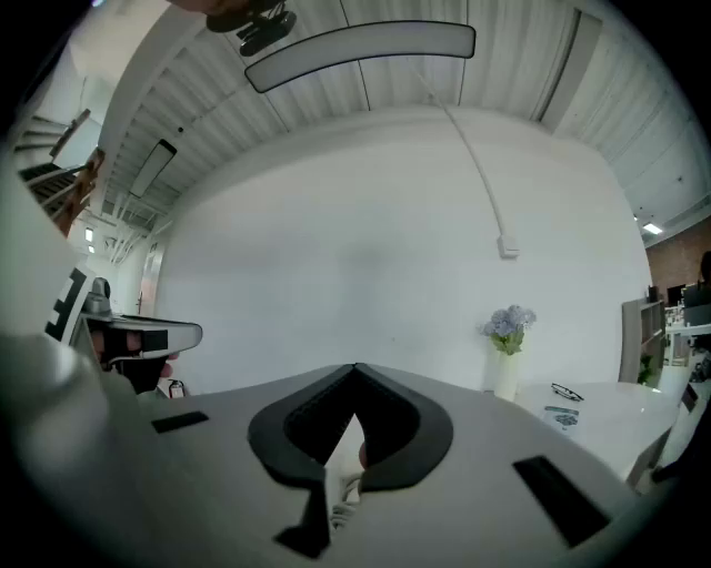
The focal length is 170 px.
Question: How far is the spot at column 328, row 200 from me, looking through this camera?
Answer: 81.9 cm.

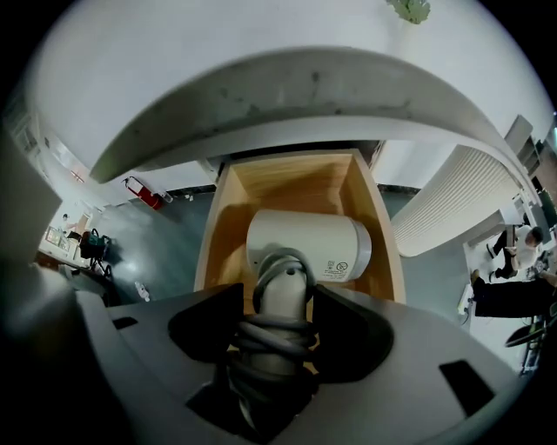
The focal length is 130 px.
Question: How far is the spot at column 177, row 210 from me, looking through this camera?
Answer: 99.0 cm.

